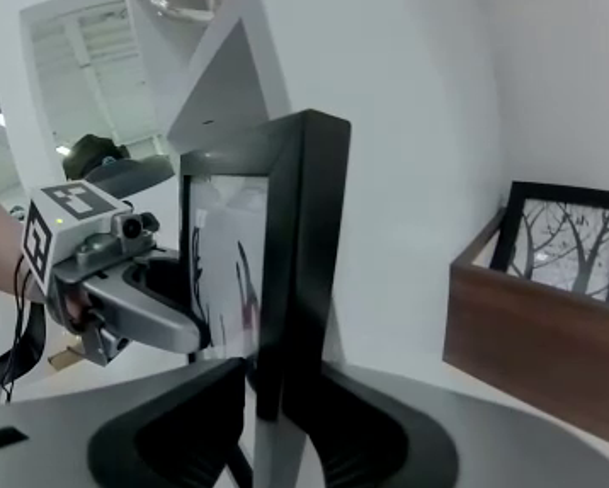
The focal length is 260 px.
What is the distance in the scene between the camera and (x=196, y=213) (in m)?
0.147

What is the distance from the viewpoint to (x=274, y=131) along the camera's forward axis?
8.2 cm

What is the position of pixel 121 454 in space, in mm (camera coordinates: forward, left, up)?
(37, 37, -45)

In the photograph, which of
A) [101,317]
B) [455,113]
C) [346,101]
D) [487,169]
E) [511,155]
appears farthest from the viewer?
[511,155]

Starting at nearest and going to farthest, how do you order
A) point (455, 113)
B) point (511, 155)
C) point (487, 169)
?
point (455, 113)
point (487, 169)
point (511, 155)

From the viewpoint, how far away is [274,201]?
0.282 feet

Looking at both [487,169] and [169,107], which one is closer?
[487,169]

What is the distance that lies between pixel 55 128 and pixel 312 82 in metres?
3.779

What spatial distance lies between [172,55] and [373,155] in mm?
313

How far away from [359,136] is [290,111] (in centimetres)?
3.3

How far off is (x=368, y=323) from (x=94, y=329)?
0.707 feet

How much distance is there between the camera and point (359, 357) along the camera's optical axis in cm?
12.9

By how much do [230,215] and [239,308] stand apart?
4.4 centimetres

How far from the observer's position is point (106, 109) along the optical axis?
8.508 feet

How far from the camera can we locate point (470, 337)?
168 mm

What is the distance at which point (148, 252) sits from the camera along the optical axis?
21.5 centimetres

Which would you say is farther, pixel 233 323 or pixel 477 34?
pixel 477 34

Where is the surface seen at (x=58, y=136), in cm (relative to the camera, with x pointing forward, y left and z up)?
(212.2, 287.5, 126.7)

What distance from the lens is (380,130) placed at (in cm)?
10.3

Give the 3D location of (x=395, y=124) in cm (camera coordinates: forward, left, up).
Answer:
(10.8, -4.2, 5.3)

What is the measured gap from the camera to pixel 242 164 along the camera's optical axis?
0.102 metres

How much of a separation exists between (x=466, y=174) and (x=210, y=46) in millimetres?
172

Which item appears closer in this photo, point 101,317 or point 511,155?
point 101,317
